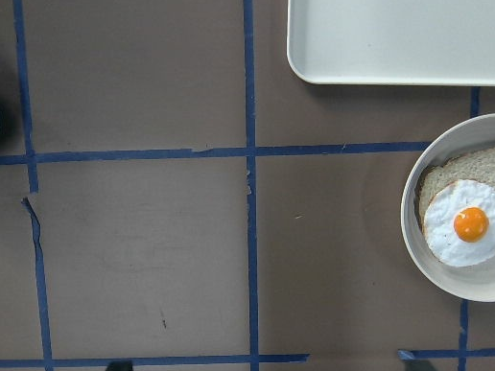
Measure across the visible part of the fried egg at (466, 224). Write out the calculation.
True size ≈ 9.1 cm
Endpoints: (446, 264), (486, 185)
Size in pixels = √((486 - 446)² + (264 - 185)²) = 89 px
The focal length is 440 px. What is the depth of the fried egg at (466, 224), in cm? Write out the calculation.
Depth = focal length × true size / size in pixels = 440 × 9.1 / 89 = 45.0 cm
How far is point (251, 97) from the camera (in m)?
0.475
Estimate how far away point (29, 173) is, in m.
0.489
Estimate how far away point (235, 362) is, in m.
0.517
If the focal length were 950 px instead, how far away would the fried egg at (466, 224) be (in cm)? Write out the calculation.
Depth = focal length × true size / size in pixels = 950 × 9.1 / 89 = 97.1 cm
